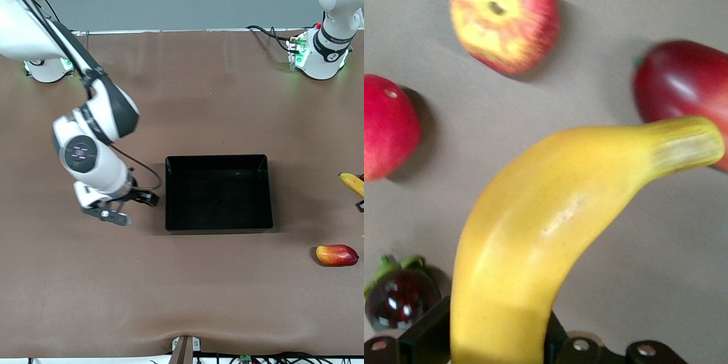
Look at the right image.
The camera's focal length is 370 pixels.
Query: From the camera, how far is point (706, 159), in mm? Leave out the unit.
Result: 126
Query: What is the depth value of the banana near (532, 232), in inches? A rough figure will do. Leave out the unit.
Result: 4
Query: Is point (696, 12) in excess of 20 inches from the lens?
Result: No
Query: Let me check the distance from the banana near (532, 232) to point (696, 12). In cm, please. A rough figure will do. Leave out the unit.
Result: 23
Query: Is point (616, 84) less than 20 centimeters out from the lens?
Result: No
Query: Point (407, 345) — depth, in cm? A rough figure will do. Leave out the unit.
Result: 12
